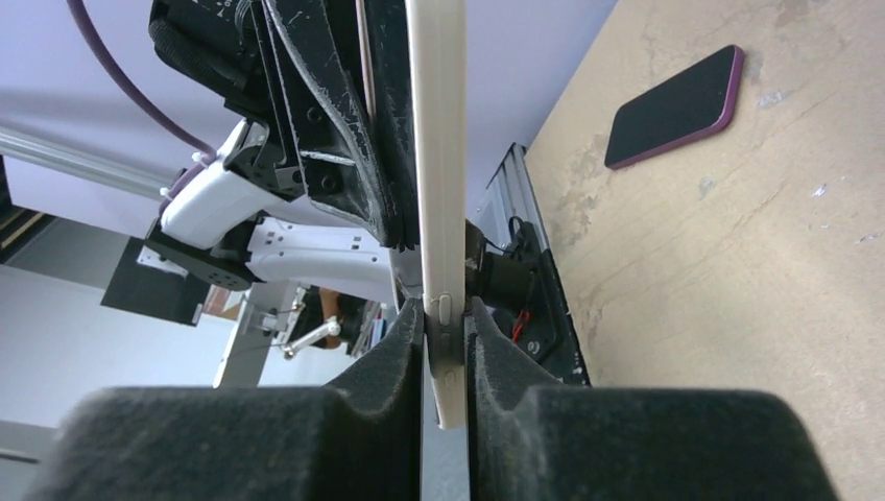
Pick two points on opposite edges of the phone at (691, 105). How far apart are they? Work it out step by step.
Physical span ≈ 14.2 cm
Edge pixels: (605, 155), (739, 79)
Apparent span = sqrt((739 - 605)^2 + (155 - 79)^2) = 154 px
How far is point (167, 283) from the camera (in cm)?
116.6
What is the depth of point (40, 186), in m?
0.913
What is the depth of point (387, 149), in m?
0.165
